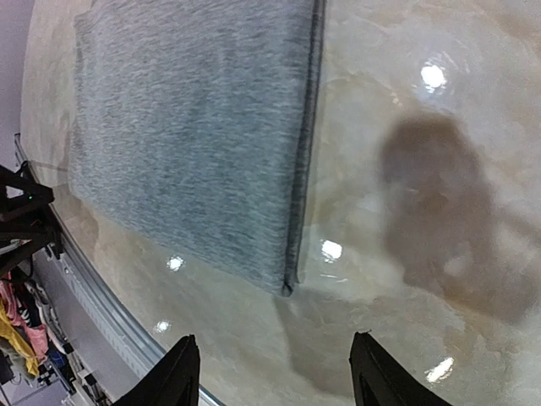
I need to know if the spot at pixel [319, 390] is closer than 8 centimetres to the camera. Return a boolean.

false

